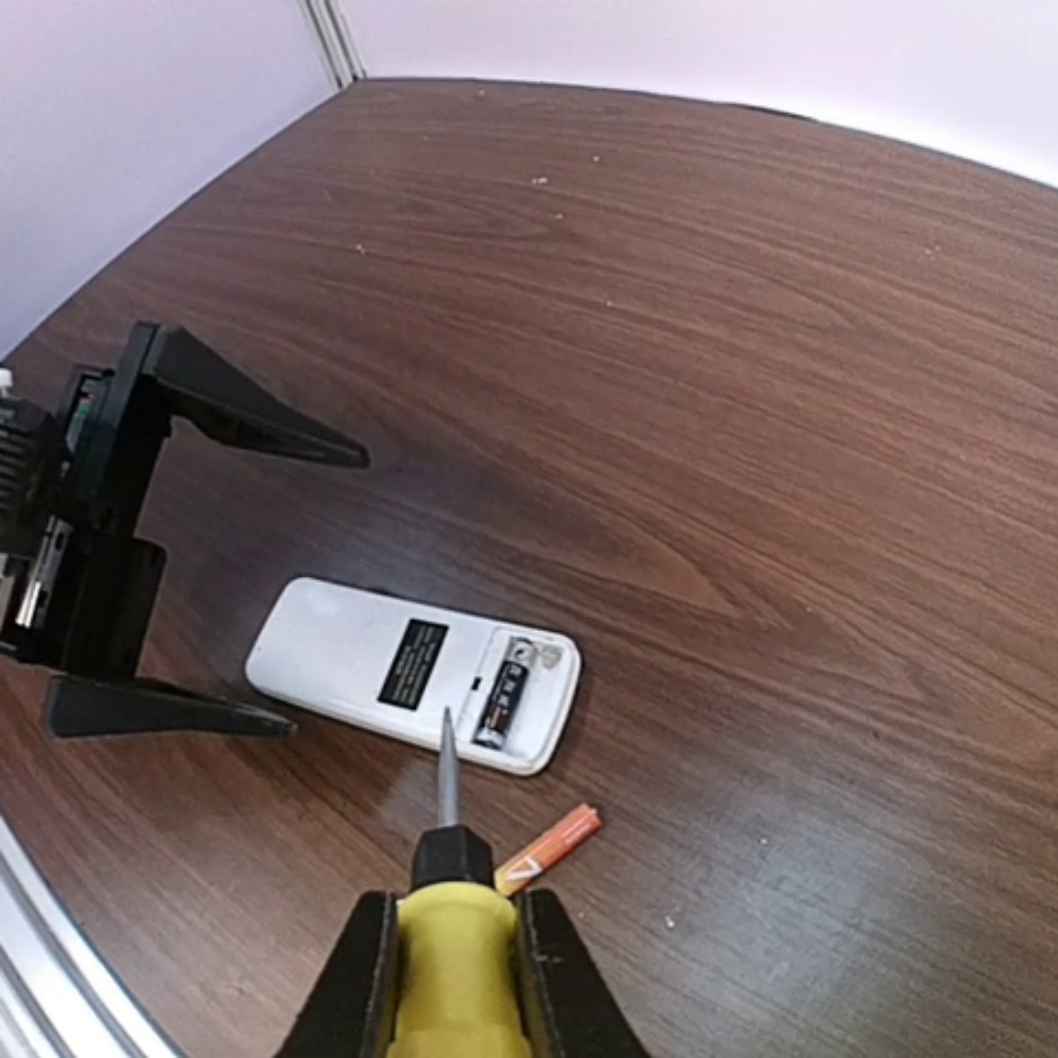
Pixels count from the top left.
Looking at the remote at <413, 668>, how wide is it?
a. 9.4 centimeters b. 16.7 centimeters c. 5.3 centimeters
c. 5.3 centimeters
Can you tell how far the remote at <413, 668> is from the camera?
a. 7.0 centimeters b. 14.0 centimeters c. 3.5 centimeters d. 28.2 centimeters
d. 28.2 centimeters
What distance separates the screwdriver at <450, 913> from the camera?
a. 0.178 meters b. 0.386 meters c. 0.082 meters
c. 0.082 meters
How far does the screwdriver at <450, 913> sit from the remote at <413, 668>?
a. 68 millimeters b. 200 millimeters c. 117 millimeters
b. 200 millimeters
